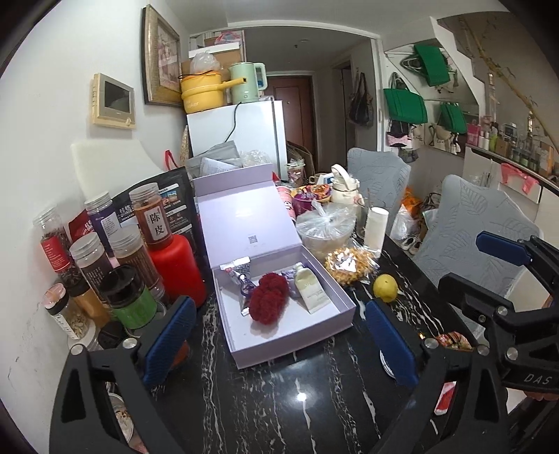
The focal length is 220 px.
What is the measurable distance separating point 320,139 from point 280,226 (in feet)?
11.94

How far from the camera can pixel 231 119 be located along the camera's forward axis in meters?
0.97

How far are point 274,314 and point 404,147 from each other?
6.746ft

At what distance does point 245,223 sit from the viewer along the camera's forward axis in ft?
1.73

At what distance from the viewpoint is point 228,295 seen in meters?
0.46

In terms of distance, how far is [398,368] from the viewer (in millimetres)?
67

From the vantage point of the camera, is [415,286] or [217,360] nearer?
[217,360]

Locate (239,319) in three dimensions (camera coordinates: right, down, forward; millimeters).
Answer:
(-77, 165, 399)

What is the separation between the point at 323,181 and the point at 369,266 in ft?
1.49

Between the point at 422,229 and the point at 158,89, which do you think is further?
the point at 422,229

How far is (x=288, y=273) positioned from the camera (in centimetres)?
46.1

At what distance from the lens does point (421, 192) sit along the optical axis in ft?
6.57

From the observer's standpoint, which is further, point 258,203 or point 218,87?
point 218,87

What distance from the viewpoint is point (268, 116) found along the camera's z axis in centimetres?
100.0

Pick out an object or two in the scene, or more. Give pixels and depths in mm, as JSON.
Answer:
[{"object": "red bottle", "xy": [176, 268], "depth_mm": 369}, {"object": "cream tube", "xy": [311, 291], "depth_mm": 413}, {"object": "open lavender box", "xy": [289, 349], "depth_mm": 326}]

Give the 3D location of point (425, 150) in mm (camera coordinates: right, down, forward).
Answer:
(1624, -948, 1820)

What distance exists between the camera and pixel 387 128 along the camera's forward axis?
166.9cm

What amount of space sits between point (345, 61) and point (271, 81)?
1.62 m
